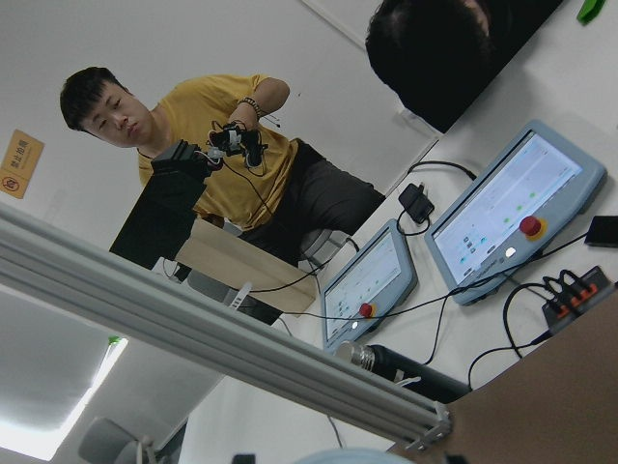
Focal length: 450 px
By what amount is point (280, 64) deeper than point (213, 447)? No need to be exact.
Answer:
0.8 meters.
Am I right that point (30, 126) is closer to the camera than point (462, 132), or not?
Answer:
Nope.
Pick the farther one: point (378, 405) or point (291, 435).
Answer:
Point (291, 435).
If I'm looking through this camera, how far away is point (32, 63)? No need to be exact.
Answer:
2.1 meters.
